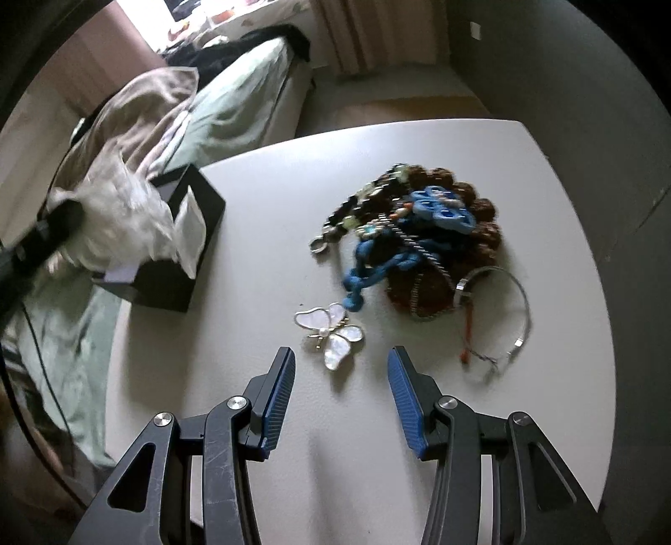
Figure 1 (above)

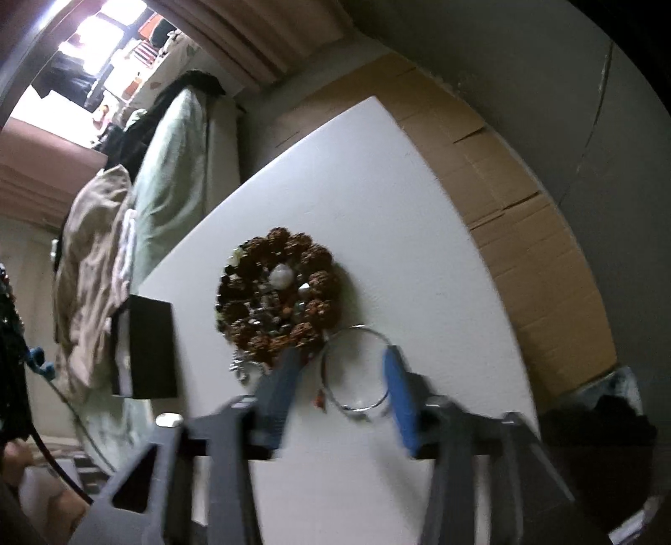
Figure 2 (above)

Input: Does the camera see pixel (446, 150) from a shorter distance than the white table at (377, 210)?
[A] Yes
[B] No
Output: B
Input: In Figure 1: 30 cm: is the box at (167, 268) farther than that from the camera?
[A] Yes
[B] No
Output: B
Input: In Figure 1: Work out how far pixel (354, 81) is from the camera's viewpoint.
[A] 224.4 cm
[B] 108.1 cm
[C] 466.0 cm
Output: B
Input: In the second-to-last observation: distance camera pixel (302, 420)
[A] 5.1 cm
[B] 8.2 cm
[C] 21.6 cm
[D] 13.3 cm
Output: D
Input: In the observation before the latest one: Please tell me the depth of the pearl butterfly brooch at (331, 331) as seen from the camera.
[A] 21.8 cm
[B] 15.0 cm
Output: B
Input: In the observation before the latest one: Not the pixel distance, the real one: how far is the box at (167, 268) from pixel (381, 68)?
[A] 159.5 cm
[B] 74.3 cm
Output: A
